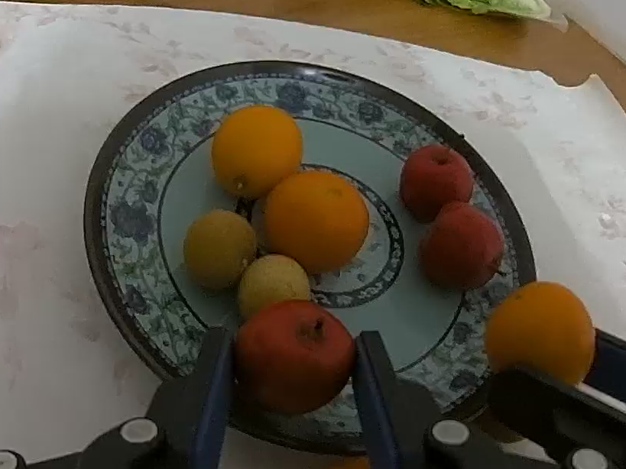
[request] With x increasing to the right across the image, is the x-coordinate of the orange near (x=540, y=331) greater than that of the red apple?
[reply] yes
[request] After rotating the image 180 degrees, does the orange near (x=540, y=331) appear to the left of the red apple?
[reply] yes
